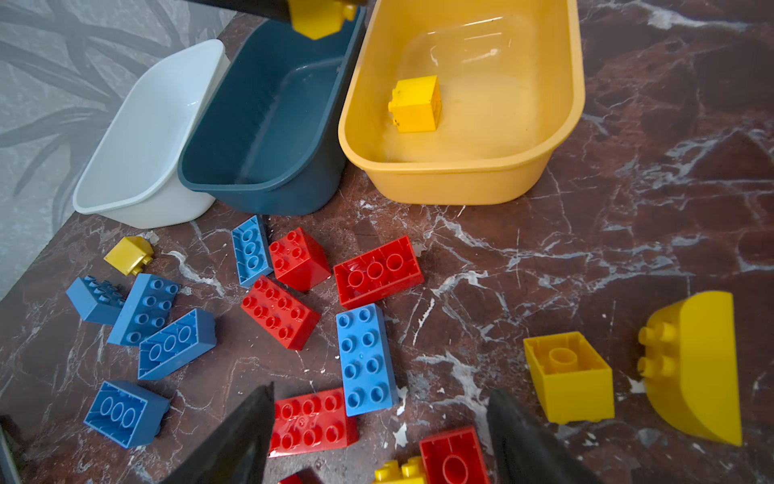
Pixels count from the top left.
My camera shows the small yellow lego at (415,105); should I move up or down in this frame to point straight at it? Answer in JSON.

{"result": "up"}

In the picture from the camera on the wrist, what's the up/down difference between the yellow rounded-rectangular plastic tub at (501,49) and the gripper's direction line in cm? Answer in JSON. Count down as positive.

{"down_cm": -12.8}

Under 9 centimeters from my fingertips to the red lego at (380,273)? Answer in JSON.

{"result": false}

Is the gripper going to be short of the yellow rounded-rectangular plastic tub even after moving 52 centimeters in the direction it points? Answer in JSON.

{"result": false}

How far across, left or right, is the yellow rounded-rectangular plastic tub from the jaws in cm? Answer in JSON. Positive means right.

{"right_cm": 13.1}

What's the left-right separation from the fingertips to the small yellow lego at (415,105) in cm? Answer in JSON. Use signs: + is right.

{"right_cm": 3.8}

